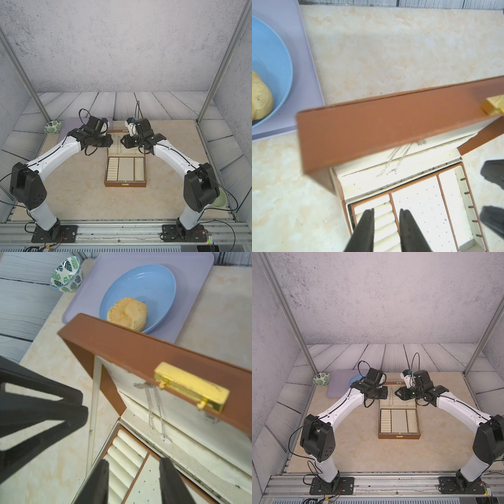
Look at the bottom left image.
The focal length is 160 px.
Input: How far vertically does the gold clasp seen at (191, 386) sit from the gripper's forward line, in the gripper's own frame?
Output: up: 2.0 inches
Input: What left-right shift would put the TCP in line with the gold clasp seen at (191, 386)?
Output: right: 1.0 inches
